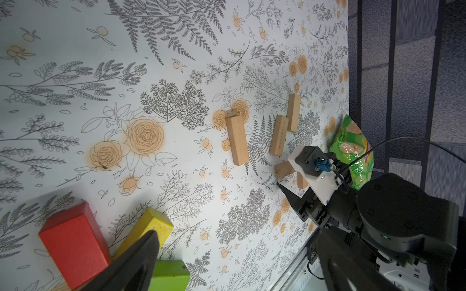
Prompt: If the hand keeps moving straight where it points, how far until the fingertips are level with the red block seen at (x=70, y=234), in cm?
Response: 2.9 centimetres

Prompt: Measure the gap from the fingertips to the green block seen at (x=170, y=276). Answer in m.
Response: 0.162 metres

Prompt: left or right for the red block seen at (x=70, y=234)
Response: left

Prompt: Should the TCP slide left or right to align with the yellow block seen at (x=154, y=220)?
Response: left

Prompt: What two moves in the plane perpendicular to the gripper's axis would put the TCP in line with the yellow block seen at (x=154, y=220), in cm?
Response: left: 8.8 centimetres and down: 6.2 centimetres

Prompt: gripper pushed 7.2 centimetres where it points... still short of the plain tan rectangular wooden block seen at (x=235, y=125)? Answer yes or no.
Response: yes

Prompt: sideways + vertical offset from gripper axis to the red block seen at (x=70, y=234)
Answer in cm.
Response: left: 14.0 centimetres and down: 3.8 centimetres

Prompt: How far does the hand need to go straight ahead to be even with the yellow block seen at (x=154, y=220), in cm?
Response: 6.2 centimetres

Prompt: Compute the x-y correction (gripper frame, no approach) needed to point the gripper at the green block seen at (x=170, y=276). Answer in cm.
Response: left: 7.8 centimetres and down: 13.4 centimetres

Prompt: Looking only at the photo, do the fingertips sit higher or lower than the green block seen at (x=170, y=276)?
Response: higher

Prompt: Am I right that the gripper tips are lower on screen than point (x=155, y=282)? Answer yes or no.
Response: no

